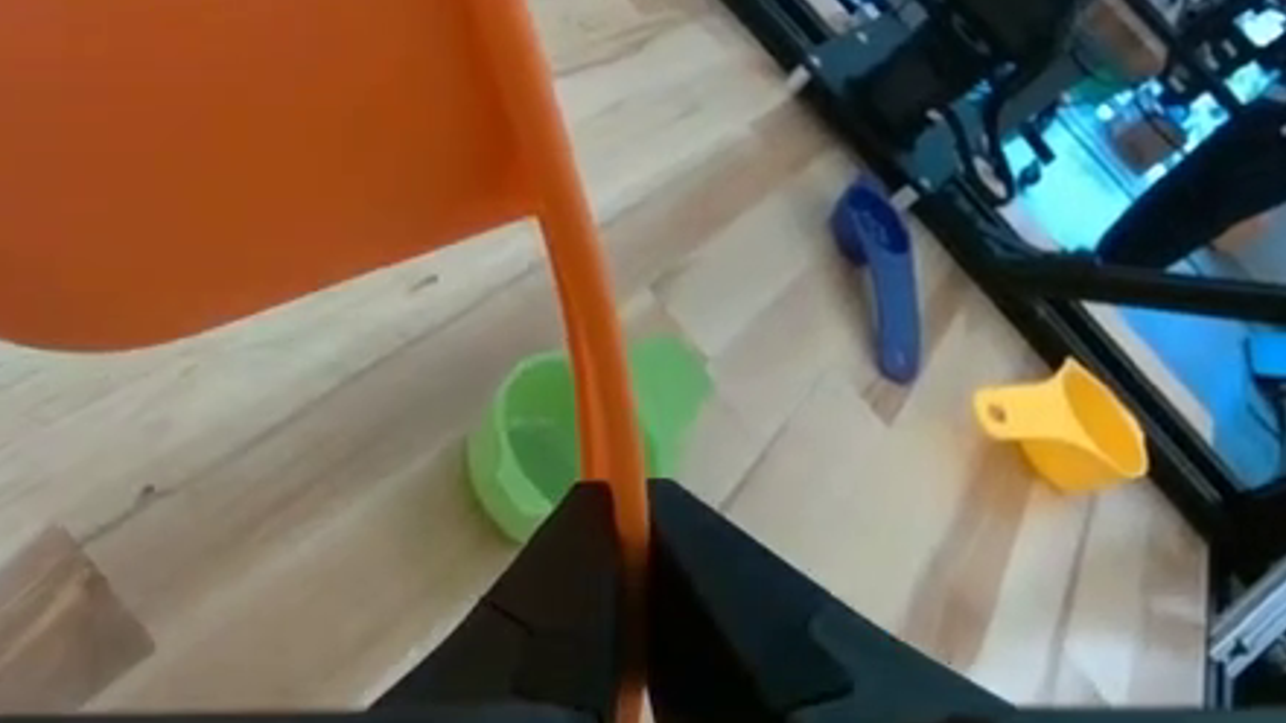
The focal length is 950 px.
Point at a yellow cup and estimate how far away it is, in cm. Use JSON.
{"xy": [1068, 421], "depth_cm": 51.6}
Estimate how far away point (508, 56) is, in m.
0.077
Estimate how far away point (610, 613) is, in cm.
7.4
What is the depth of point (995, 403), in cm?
52.7
